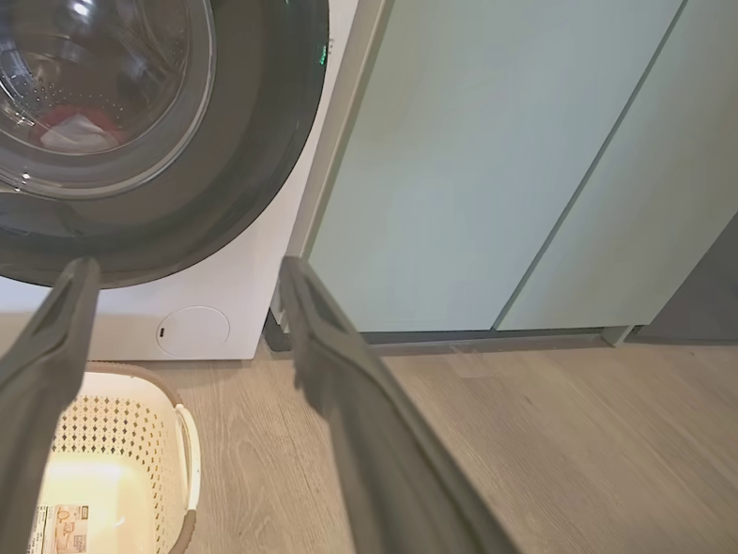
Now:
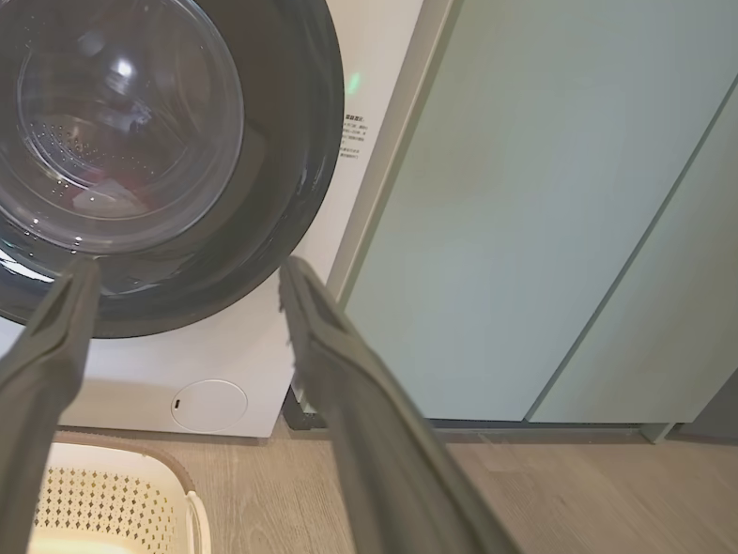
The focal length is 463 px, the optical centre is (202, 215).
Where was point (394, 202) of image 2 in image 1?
[364, 118]
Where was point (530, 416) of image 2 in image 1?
[497, 325]
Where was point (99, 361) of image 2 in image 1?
hidden
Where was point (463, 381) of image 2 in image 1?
[434, 294]
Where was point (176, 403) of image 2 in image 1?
[161, 331]
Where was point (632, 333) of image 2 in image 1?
[593, 240]
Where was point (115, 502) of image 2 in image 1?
[108, 424]
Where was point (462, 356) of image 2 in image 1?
[433, 270]
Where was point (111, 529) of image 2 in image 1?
[106, 449]
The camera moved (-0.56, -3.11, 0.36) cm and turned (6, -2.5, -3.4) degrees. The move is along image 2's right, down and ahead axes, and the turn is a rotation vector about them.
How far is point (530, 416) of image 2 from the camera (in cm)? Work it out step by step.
Same point in image 1: (497, 325)
Lens distortion: too large to triangulate
Depth ≈ 77.9 cm
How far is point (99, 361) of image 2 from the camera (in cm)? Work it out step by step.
Same point in image 1: hidden, so can't triangulate
Depth ≈ 61.6 cm
